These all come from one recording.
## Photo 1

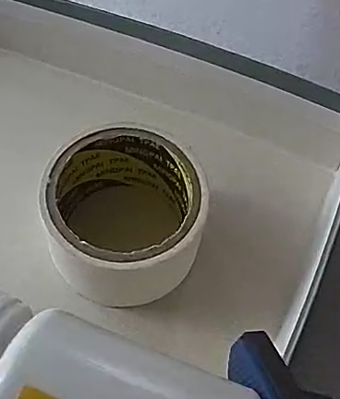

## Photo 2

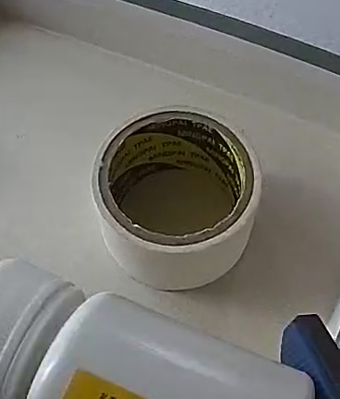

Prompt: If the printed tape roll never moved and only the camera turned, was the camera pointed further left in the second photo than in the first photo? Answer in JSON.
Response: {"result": "yes"}

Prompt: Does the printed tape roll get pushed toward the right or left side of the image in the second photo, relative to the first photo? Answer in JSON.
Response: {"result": "right"}

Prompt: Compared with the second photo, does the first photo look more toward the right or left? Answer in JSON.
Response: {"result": "right"}

